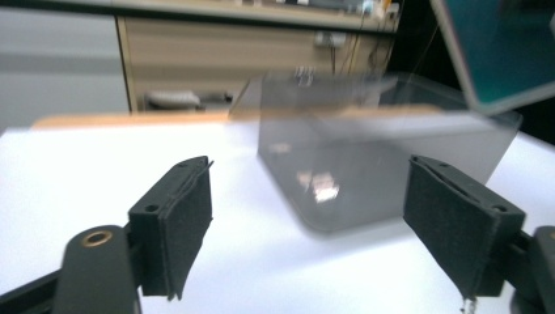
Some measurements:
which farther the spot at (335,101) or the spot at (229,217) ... the spot at (335,101)
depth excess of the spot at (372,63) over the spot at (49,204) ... 56.8 inches
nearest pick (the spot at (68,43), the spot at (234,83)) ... the spot at (68,43)
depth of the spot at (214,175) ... 12.3 inches
